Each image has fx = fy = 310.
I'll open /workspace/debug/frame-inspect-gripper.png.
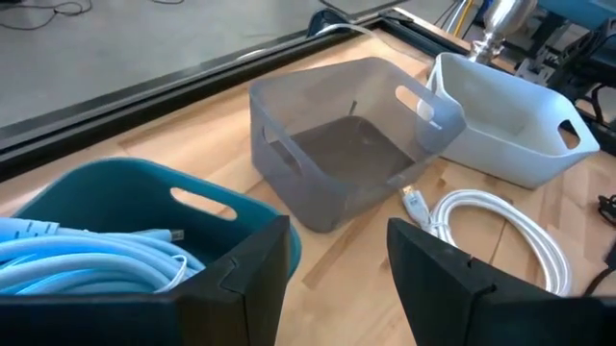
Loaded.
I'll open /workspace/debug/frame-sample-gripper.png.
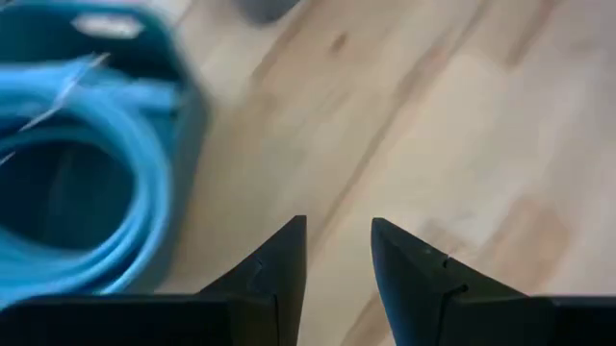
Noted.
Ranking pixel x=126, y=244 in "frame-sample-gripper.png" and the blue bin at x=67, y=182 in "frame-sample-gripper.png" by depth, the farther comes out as the blue bin at x=67, y=182 in "frame-sample-gripper.png".
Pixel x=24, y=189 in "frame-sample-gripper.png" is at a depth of 20.7 cm.
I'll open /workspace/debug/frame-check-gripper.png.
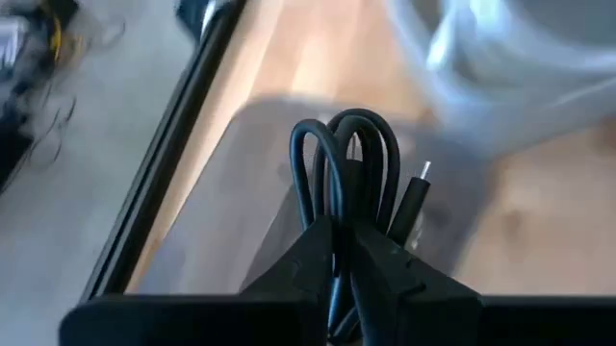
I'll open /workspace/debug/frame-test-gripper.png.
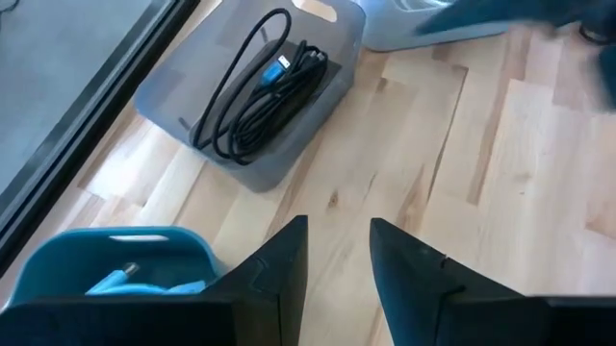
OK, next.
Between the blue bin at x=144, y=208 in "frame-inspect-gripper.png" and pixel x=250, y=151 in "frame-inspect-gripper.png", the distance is 14.3 cm.
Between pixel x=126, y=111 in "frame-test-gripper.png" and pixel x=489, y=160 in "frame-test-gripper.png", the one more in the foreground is pixel x=489, y=160 in "frame-test-gripper.png".
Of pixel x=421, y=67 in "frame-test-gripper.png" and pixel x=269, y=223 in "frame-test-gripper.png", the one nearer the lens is pixel x=269, y=223 in "frame-test-gripper.png".
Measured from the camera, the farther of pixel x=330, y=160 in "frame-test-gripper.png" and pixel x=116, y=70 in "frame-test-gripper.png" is pixel x=116, y=70 in "frame-test-gripper.png".
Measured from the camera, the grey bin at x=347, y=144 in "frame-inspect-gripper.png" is 38.4 cm away.
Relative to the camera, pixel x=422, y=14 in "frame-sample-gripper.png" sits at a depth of 25.7 cm.
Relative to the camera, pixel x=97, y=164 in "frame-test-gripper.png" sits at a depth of 35.0 cm.
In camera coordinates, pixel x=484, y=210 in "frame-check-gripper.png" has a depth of 19.5 cm.
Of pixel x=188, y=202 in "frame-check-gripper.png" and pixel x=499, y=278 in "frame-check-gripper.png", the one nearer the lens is pixel x=499, y=278 in "frame-check-gripper.png".
